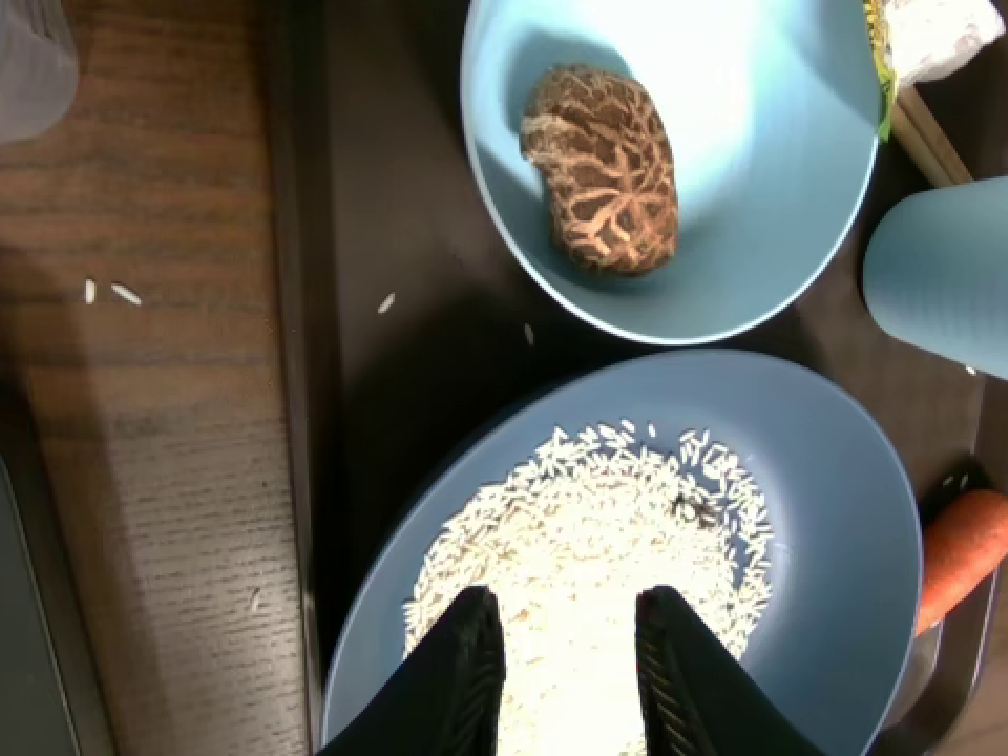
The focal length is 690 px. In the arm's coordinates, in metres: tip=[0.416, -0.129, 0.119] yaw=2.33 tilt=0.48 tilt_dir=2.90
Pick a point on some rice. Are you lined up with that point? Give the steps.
Rice: pixel (614, 517)
Spot straight below the gripper: (404, 413)
Offset right in the picture: about 0.069 m
Offset up in the picture: about -0.043 m
Picture right, in the arm's axes = (cos(yaw), sin(yaw)) = (cos(2.33), sin(2.33)) = (-0.688, 0.725)
Picture up, in the arm's axes = (-sin(yaw), cos(yaw)) = (-0.725, -0.688)
Move = offset right * picture right + offset up * picture up = 0.069 * (-0.688, 0.725) + (-0.043) * (-0.725, -0.688) = (-0.016, 0.080) m
Goal = tip + move = (0.416, -0.129) + (-0.016, 0.080) = (0.400, -0.049) m
Distance to move = sqrt((-0.016)^2 + 0.080^2) = 0.082 m
Lined up (within 0.02 m)? 0.082 >= 0.02, so no
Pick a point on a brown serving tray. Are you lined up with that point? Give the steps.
Brown serving tray: pixel (408, 376)
Spot straight below the gripper: (404, 413)
Offset right in the picture: about 0.001 m
Offset up in the picture: about 0.011 m
Picture right, in the arm's axes = (cos(yaw), sin(yaw)) = (cos(2.33), sin(2.33)) = (-0.688, 0.725)
Picture up, in the arm's axes = (-sin(yaw), cos(yaw)) = (-0.725, -0.688)
Move = offset right * picture right + offset up * picture up = 0.001 * (-0.688, 0.725) + 0.011 * (-0.725, -0.688) = (-0.009, -0.007) m
Goal = tip + move = (0.416, -0.129) + (-0.009, -0.007) = (0.407, -0.136) m
Distance to move = sqrt((-0.009)^2 + (-0.007)^2) = 0.011 m
Lined up (within 0.02 m)? 0.011 < 0.02, so yes
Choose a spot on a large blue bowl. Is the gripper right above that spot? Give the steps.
Large blue bowl: pixel (828, 647)
Spot straight below the gripper: (404, 413)
Offset right in the picture: about 0.152 m
Offset up in the picture: about -0.101 m
Picture right, in the arm's axes = (cos(yaw), sin(yaw)) = (cos(2.33), sin(2.33)) = (-0.688, 0.725)
Picture up, in the arm's axes = (-sin(yaw), cos(yaw)) = (-0.725, -0.688)
Move = offset right * picture right + offset up * picture up = 0.152 * (-0.688, 0.725) + (-0.101) * (-0.725, -0.688) = (-0.031, 0.180) m
Goal = tip + move = (0.416, -0.129) + (-0.031, 0.180) = (0.385, 0.051) m
Distance to move = sqrt((-0.031)^2 + 0.180^2) = 0.183 m
Lined up (within 0.02 m)? 0.183 >= 0.02, so no
